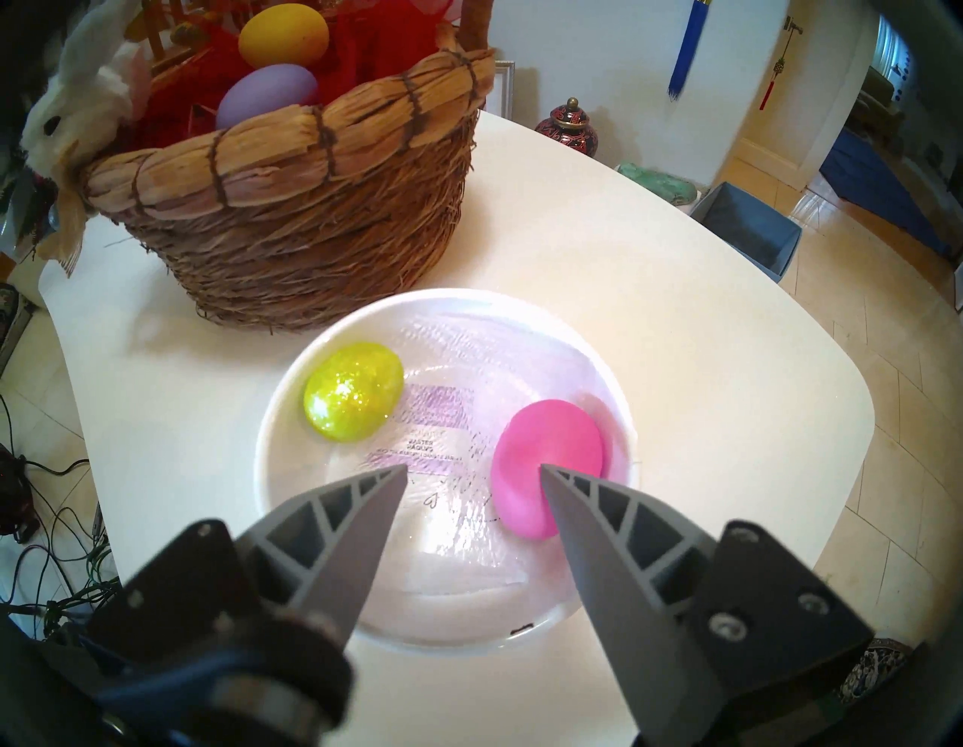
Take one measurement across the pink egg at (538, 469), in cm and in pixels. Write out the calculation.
Real span ≈ 5.1 cm
Endpoints: (501, 519), (583, 410)
Span in pixels = sqrt((583 - 501)^2 + (519 - 410)^2) = 136 px
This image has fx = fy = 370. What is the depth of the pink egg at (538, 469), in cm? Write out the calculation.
Depth = focal length * real span / span in pixels = 370 * 5.1 / 136 = 13.9 cm
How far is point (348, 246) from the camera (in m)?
0.168
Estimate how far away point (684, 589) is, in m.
0.065
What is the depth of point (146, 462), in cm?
17.2
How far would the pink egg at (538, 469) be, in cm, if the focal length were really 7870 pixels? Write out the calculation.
Depth = focal length * real span / span in pixels = 7870 * 5.1 / 136 = 295.1 cm
